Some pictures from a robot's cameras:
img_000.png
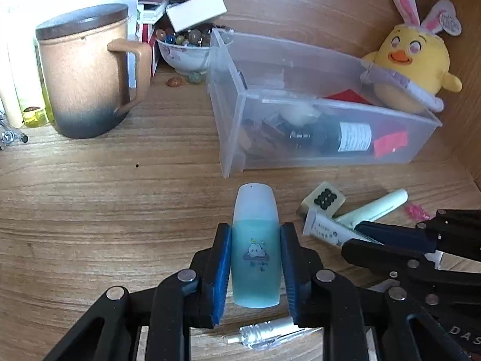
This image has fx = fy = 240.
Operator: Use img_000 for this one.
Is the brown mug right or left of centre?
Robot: Left.
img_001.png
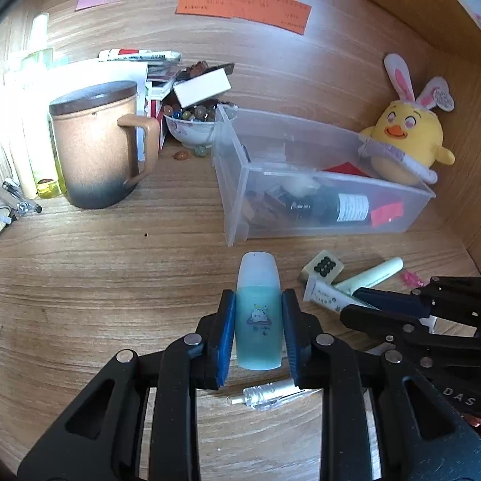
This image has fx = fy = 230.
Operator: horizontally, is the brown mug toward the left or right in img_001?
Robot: Left.
